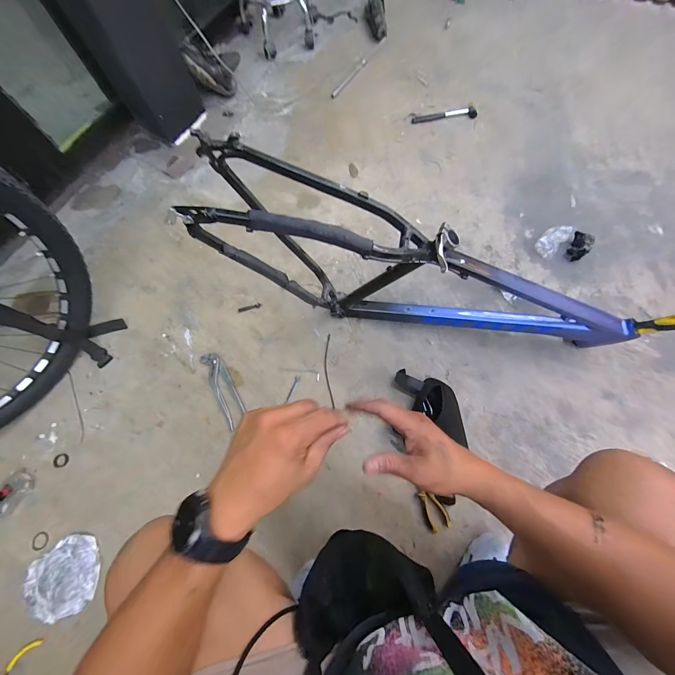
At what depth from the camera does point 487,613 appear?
1.088 feet

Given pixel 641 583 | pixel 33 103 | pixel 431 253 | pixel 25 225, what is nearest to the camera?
pixel 641 583

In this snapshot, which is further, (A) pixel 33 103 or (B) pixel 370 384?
(A) pixel 33 103

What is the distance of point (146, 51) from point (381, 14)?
101.6 centimetres

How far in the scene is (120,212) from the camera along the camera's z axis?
1085mm

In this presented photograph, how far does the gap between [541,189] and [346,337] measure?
82.9cm

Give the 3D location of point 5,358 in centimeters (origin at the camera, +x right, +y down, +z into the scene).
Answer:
(-83.5, 5.2, 76.7)

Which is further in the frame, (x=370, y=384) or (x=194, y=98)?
(x=194, y=98)

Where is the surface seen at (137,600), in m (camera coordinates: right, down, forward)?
(-0.174, 0.228, 0.265)

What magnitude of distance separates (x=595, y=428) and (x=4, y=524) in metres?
1.48

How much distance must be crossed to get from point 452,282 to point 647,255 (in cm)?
60.1

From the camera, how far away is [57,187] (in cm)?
108.3

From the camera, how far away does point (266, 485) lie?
26.6 cm

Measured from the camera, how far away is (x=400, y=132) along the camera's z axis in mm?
1171

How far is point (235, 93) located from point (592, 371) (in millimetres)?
1632

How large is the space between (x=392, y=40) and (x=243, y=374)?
157.6 centimetres

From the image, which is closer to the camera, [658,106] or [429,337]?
[429,337]

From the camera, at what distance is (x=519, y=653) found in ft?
0.94

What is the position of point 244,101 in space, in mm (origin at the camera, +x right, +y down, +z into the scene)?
(-383, -972, 1254)

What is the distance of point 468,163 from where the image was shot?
3.581 feet

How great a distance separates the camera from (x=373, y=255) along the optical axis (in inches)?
22.13

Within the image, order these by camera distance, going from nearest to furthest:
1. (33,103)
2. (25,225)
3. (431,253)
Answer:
(431,253) < (25,225) < (33,103)

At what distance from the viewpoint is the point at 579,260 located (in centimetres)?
91.7
